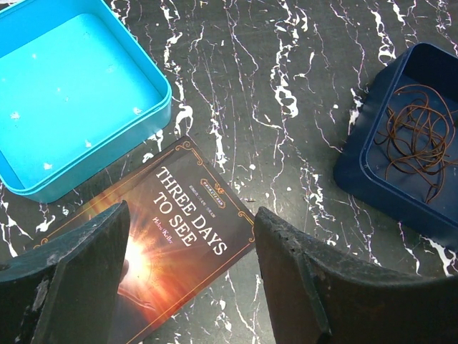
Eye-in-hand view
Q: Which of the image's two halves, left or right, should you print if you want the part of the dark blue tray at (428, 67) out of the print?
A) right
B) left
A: B) left
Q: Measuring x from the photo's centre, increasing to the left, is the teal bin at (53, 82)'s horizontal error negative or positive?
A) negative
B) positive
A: B) positive
